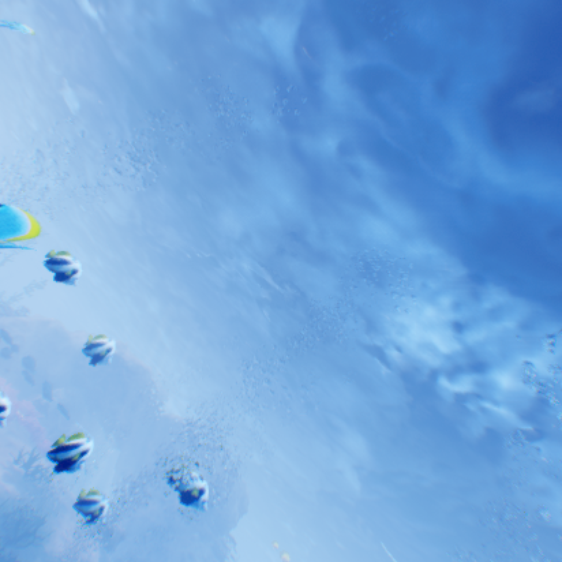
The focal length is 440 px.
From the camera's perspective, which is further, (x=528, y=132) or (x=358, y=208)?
(x=358, y=208)

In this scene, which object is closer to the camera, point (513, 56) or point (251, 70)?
point (513, 56)

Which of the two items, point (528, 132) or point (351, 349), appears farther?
point (351, 349)

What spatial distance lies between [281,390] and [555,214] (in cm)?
1804

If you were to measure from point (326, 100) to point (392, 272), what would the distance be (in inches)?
212

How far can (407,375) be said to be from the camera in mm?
15829

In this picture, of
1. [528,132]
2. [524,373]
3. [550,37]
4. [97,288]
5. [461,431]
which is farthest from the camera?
[97,288]

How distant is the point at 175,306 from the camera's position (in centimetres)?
2981

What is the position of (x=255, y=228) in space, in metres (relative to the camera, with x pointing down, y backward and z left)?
(-2.16, -17.27, 1.05)

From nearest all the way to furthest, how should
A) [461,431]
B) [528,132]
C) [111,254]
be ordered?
[528,132] < [461,431] < [111,254]

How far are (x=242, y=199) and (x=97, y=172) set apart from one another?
46.8ft

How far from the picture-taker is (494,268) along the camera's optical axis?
10.9 meters

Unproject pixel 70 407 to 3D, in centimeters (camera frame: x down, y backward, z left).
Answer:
(717, -2511, 1221)

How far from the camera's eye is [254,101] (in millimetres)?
13234

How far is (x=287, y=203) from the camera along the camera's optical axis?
15.0m

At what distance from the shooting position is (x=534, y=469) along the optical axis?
14.1 m

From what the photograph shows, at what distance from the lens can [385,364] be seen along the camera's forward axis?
645 inches

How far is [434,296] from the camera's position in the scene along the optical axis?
41.9ft

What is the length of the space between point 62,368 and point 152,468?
327 inches

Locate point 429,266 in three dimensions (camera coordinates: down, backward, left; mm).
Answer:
(-450, -12277, -4032)

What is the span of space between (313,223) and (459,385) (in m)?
6.84

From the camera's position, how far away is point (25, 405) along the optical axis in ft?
65.6

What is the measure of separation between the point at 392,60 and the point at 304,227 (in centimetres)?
652
